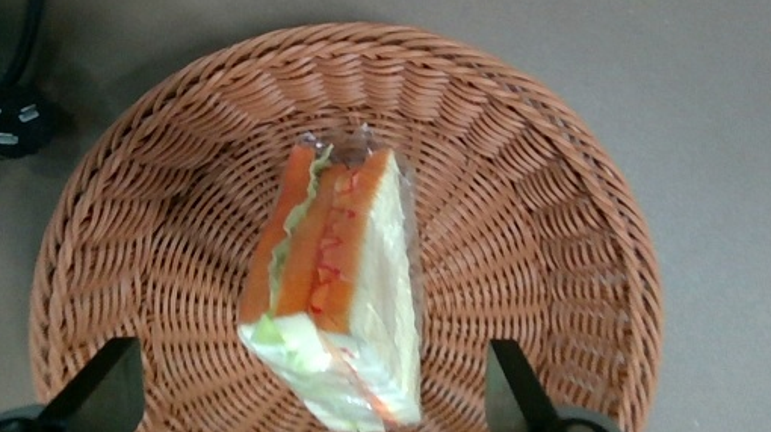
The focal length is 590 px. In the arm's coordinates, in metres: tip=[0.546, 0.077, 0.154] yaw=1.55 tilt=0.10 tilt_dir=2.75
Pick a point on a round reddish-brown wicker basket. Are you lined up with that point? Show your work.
Round reddish-brown wicker basket: at (540, 201)
Going straight down, the gripper lands at: (321, 319)
Offset right in the image ≈ 0.109 m
Offset up in the image ≈ 0.021 m
Image right, in the arm's axes = (cos(yaw), sin(yaw)) = (cos(1.55), sin(1.55)) = (0.021, 1.000)
Image up, in the arm's axes = (-sin(yaw), cos(yaw)) = (-1.000, 0.021)
Move = offset right × image right + offset up × image up = 0.109 × (0.021, 1.000) + 0.021 × (-1.000, 0.021) = (-0.019, 0.109) m
Target = tip + move = (0.546, 0.077) + (-0.019, 0.109) = (0.527, 0.186) m
Distance to move = √((-0.019)² + 0.109²) = 0.111 m
Lined up (within 0.02 m)? 0.111 ≥ 0.02, so no
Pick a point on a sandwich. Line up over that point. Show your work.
Sandwich: at (336, 275)
Going straight down, the gripper lands at: (321, 319)
Offset right in the image ≈ 0.005 m
Offset up in the image ≈ 0.010 m
Image right, in the arm's axes = (cos(yaw), sin(yaw)) = (cos(1.55), sin(1.55)) = (0.021, 1.000)
Image up, in the arm's axes = (-sin(yaw), cos(yaw)) = (-1.000, 0.021)
Move = offset right × image right + offset up × image up = 0.005 × (0.021, 1.000) + 0.010 × (-1.000, 0.021) = (-0.010, 0.005) m
Target = tip + move = (0.546, 0.077) + (-0.010, 0.005) = (0.536, 0.082) m
Distance to move = √((-0.010)² + 0.005²) = 0.011 m
Already lined up (within 0.02 m)? 0.011 < 0.02, so yes
